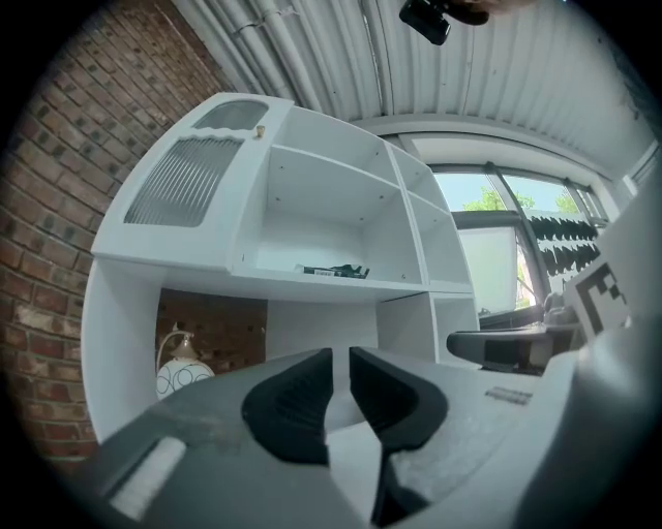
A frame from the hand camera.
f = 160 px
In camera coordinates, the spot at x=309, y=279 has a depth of 24 centimetres.
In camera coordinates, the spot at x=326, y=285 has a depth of 26 centimetres.
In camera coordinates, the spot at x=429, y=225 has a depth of 60 centimetres.
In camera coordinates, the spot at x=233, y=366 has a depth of 59 centimetres.
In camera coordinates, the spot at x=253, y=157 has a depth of 25 centimetres.
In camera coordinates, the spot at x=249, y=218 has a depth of 27 centimetres.
